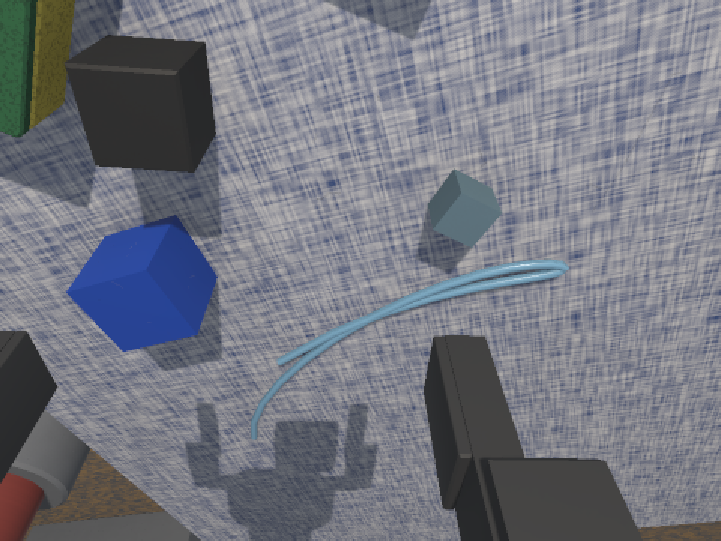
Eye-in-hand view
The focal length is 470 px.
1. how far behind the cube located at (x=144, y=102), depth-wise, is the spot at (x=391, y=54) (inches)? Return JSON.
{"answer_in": 1.0}
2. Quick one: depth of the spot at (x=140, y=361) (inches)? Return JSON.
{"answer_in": 11.9}
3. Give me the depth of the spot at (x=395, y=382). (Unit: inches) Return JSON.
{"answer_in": 12.4}
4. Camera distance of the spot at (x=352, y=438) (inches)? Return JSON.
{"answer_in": 14.1}
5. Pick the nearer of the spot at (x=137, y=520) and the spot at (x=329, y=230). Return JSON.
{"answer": "spot at (x=329, y=230)"}
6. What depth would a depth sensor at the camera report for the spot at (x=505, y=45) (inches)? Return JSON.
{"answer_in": 7.1}
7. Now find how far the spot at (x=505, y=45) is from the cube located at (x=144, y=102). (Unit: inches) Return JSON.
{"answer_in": 5.2}
